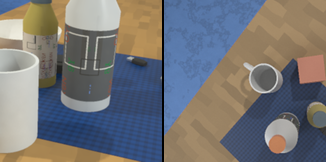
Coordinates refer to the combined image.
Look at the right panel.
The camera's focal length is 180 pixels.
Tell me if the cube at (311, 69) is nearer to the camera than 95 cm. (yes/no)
yes
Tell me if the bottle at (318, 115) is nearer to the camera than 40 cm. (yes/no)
yes
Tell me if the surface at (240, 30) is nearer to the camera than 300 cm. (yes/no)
yes
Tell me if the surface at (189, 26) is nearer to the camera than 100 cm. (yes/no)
no
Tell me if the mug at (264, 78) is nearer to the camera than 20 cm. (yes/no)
no
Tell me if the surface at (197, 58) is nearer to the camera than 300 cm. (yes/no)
yes
